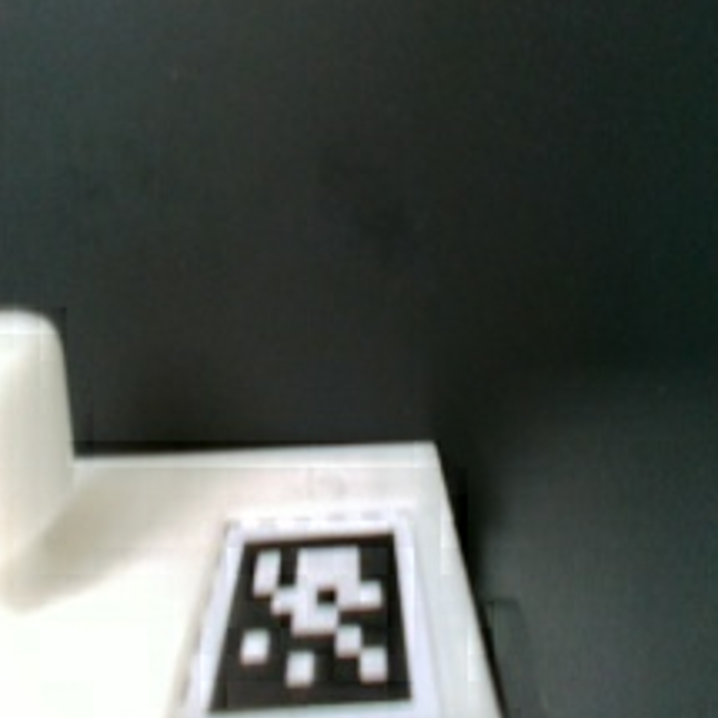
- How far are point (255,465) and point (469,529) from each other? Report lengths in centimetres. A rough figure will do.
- I'd say 4 centimetres.
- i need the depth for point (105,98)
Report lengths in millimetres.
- Its depth is about 79 millimetres.
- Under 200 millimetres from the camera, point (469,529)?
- Yep.
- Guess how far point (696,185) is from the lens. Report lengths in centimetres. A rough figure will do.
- Roughly 8 centimetres from the viewpoint.
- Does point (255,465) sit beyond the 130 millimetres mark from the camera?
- Nope.
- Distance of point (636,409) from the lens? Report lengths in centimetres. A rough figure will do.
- Depth: 9 centimetres.
